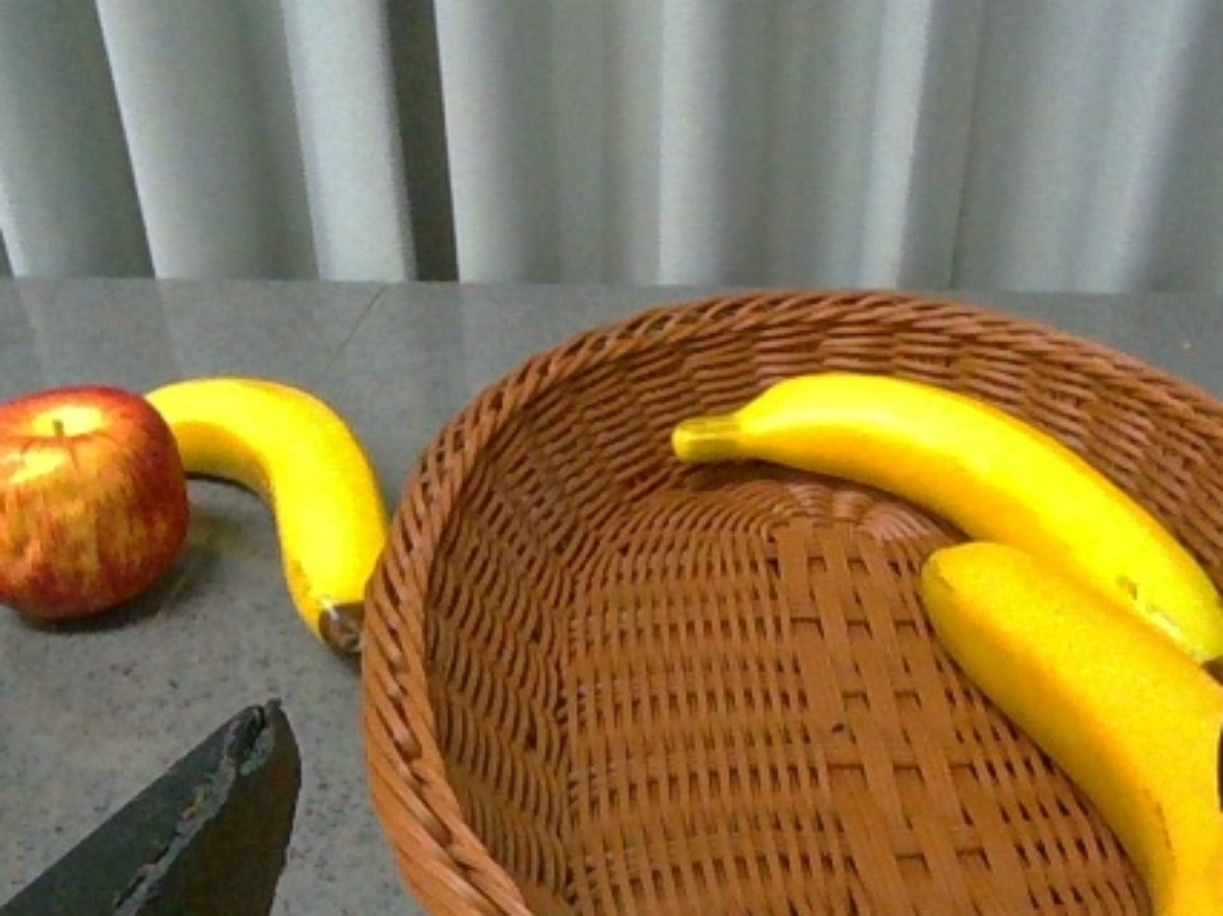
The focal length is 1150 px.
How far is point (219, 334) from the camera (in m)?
0.57
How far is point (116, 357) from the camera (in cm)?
55.1
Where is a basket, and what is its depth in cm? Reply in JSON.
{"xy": [701, 802], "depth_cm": 28.4}
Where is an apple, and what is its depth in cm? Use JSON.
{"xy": [64, 478], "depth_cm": 33.7}
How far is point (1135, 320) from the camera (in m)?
0.59
